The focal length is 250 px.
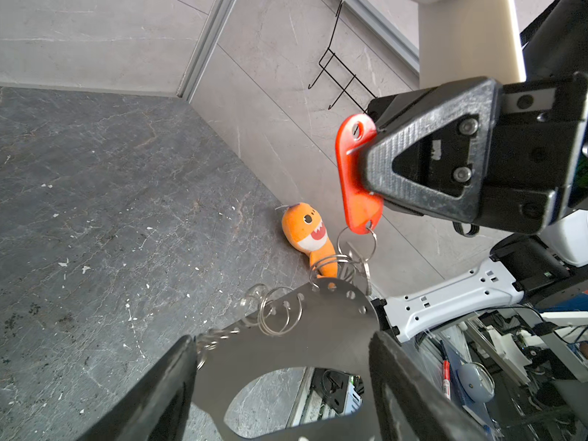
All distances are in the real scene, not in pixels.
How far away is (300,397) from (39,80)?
0.742 m

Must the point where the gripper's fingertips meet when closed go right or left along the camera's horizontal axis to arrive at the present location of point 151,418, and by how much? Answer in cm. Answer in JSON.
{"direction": "left", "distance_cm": 3.2}

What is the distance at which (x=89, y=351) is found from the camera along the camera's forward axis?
0.931 feet

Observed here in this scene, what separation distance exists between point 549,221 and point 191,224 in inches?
19.27

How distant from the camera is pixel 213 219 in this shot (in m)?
0.536

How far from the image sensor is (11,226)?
30.0cm

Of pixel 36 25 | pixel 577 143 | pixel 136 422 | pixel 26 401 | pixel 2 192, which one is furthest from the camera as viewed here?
pixel 36 25

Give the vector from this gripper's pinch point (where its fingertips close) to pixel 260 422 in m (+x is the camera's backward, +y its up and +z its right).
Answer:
(-0.265, -0.221, -0.044)

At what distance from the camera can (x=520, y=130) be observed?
119 mm

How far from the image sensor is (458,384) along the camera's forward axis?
0.748 meters

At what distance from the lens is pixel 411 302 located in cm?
44.3

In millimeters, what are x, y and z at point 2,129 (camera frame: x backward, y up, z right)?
(-357, 132, -452)

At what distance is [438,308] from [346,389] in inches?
8.77

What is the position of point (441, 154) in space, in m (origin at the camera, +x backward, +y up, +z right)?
(-0.129, 0.032, 0.075)

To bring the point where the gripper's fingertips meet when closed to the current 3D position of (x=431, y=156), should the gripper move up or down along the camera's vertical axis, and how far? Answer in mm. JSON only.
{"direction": "up", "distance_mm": 79}

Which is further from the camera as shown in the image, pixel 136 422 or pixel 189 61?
pixel 189 61

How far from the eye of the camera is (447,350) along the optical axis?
82.8 centimetres

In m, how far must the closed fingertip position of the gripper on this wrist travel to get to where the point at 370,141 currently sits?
0.085

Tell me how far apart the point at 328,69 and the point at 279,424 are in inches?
28.14

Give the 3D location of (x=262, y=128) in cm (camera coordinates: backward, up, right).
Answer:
(-76.8, 27.3, -10.1)

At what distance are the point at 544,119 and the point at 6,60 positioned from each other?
2.344ft

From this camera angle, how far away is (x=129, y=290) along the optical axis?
1.139ft

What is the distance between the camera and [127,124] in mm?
533

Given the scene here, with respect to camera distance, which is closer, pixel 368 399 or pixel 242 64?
pixel 368 399

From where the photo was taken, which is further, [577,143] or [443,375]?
[443,375]

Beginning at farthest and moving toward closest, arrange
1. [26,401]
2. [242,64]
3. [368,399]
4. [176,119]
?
1. [242,64]
2. [176,119]
3. [26,401]
4. [368,399]

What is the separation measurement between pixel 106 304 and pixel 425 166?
1.282 feet
